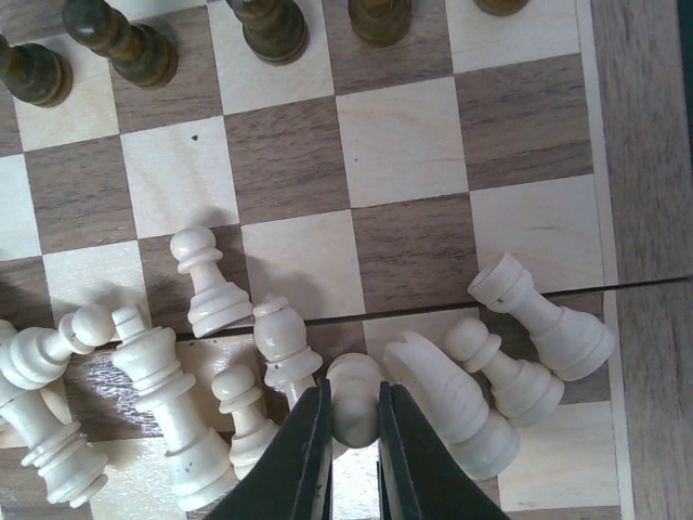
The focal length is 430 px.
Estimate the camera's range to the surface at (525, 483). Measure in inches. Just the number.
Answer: 4.5
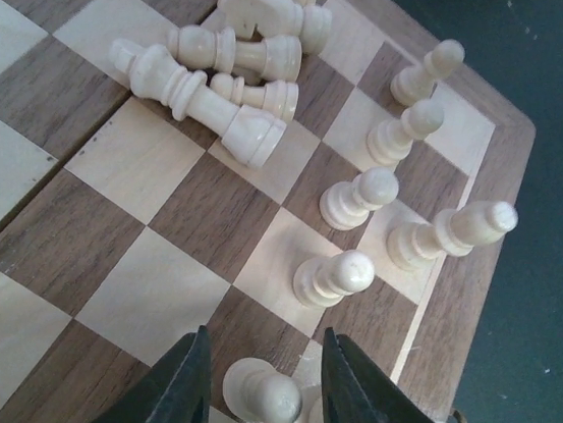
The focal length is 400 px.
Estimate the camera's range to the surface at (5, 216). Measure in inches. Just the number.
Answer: 3.9
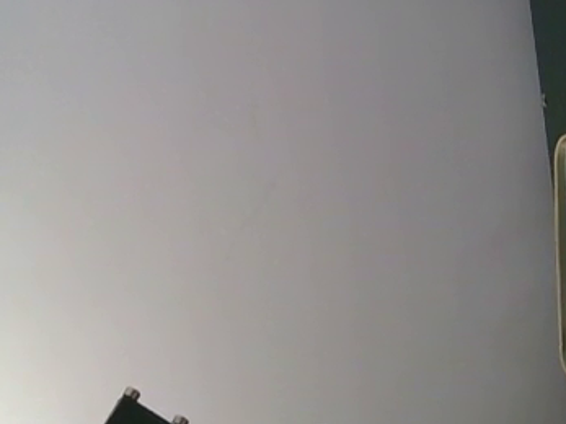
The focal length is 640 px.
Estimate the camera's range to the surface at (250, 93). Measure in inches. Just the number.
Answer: 27.6
